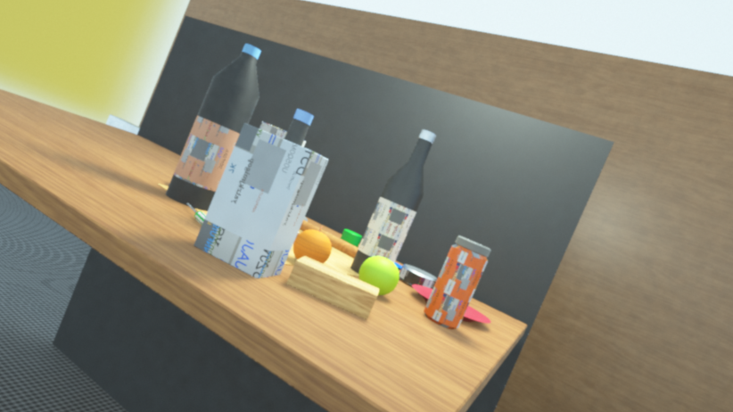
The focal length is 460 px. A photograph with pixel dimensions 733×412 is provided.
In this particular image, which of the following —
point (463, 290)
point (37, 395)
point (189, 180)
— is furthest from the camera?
point (37, 395)

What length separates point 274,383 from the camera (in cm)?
145.5

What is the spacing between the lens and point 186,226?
0.675 meters

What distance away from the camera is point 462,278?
0.727 metres

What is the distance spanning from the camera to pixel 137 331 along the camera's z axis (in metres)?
1.712

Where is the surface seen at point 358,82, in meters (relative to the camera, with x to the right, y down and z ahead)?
(-0.024, -0.397, 1.486)

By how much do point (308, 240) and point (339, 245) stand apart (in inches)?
12.37

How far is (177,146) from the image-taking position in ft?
5.780

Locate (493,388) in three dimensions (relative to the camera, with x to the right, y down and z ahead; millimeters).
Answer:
(331, 475, 1197)

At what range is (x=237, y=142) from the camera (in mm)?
584

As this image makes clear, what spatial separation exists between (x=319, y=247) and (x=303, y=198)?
0.152 meters

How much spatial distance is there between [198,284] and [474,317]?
59.5 centimetres

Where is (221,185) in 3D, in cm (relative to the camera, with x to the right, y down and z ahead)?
(-18.4, -2.5, 58.5)

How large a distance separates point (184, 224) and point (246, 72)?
30.9cm

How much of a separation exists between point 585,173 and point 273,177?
0.915 meters

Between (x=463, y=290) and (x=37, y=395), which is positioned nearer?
(x=463, y=290)

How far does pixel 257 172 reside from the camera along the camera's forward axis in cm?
57.4

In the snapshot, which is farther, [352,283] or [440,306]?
[440,306]

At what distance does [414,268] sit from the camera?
3.342ft

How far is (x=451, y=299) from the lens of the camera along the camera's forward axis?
72.9 cm

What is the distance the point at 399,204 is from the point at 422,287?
0.200m

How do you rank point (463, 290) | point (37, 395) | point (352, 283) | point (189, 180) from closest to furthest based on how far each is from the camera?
1. point (352, 283)
2. point (463, 290)
3. point (189, 180)
4. point (37, 395)
